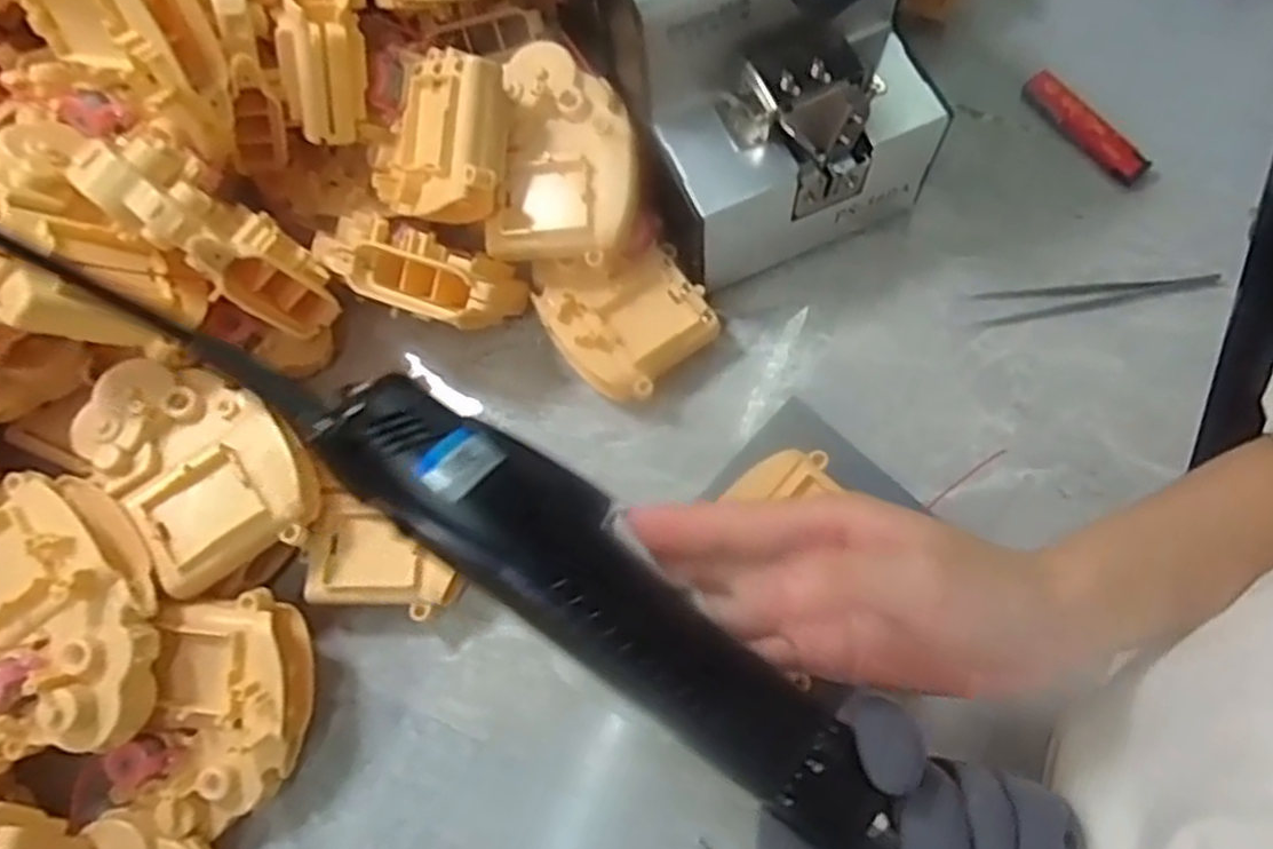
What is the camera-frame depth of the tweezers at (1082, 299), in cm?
43.7
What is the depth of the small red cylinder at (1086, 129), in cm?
46.6
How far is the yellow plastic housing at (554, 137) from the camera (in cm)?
40.2
